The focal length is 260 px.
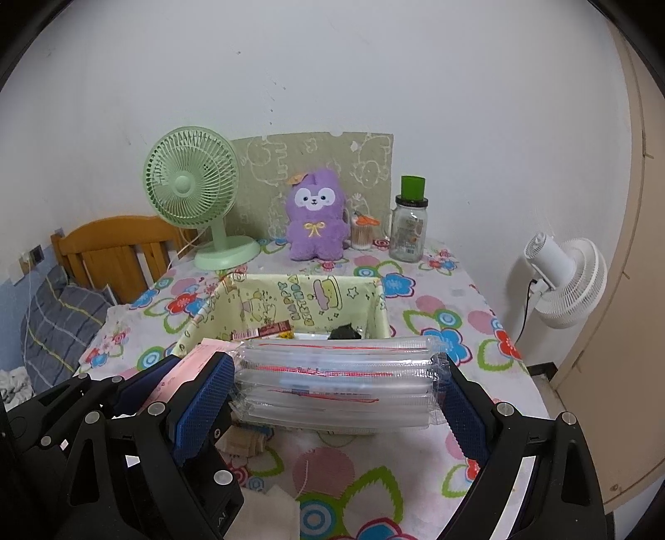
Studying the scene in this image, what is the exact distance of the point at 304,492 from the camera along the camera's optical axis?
0.174 metres

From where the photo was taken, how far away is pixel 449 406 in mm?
87

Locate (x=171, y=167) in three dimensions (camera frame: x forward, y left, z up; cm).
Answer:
(38.0, 30.2, 22.3)

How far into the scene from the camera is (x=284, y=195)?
635 mm

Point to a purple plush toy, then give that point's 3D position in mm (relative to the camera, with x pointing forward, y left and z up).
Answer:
(317, 220), at (538, 28, 138)

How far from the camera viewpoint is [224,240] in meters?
0.578

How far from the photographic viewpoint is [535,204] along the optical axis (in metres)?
0.572

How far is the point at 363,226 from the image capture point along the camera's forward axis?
581 mm

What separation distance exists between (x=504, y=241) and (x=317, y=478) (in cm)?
78.0

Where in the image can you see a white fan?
(565,278)

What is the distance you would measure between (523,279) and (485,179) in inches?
15.39

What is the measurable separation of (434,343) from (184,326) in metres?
0.398

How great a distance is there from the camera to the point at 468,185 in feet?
1.906

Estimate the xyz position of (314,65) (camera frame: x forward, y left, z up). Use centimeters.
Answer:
(44.9, 3.8, 52.9)

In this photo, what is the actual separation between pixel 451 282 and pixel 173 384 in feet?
1.612

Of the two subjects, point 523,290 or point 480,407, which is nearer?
point 480,407

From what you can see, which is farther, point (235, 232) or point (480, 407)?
point (235, 232)

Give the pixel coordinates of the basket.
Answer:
(374, 299)

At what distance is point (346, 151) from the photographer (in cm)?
57.0

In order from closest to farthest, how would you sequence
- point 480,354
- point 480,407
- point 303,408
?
point 480,407 → point 303,408 → point 480,354
